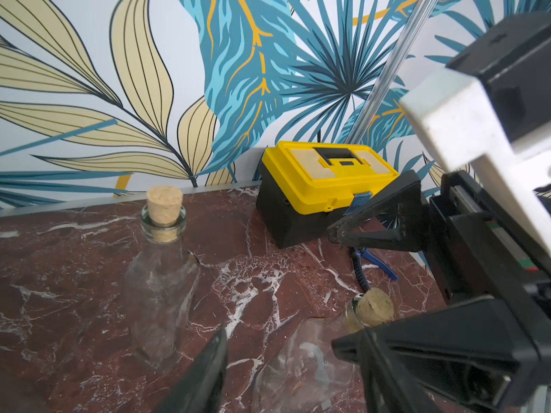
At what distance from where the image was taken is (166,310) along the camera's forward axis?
220mm

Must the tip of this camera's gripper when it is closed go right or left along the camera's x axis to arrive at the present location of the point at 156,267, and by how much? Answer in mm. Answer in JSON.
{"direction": "left", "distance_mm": 104}

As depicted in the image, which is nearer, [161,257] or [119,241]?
[161,257]

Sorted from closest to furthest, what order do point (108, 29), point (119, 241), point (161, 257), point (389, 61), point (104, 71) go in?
point (161, 257) < point (108, 29) < point (104, 71) < point (119, 241) < point (389, 61)

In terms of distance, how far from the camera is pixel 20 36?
1.048ft

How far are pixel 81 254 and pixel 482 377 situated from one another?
506 mm

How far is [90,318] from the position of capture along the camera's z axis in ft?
1.134

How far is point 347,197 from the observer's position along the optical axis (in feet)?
1.572

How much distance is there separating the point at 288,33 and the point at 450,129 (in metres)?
0.517

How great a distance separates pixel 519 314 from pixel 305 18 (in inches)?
22.53

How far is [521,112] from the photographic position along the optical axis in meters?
0.070

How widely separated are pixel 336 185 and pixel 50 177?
0.515 meters

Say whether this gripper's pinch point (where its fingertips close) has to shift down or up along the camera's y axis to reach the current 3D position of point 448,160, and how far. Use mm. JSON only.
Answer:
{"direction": "up", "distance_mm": 66}

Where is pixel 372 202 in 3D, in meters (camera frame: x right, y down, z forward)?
(0.075, -0.003, 0.174)

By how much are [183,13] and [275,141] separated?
0.338m

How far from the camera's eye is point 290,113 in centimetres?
62.5

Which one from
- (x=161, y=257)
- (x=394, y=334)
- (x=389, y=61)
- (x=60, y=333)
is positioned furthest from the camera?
(x=389, y=61)

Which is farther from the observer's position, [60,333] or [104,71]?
[104,71]

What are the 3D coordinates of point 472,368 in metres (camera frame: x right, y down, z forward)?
(0.094, 0.072, 0.103)

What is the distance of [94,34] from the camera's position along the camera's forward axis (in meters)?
0.350

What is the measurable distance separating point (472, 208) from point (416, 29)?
28.15 inches

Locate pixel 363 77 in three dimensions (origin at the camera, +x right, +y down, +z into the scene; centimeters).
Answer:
(26.6, -36.2, 67.4)

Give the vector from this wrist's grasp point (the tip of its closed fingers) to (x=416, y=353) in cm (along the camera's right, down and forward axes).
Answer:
(5.6, 1.3, 0.5)

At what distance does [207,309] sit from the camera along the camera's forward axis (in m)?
0.397

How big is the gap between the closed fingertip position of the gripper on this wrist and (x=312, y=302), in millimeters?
399

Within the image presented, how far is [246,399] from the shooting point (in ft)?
1.084

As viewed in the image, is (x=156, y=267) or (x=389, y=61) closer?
(x=156, y=267)
